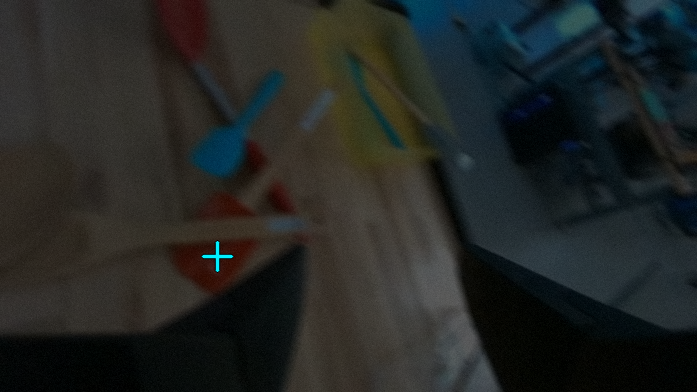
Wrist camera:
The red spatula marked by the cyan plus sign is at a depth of 33 centimetres.
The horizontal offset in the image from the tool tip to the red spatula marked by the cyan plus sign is 14 centimetres left.
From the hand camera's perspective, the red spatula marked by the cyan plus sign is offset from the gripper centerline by 11 centimetres down.
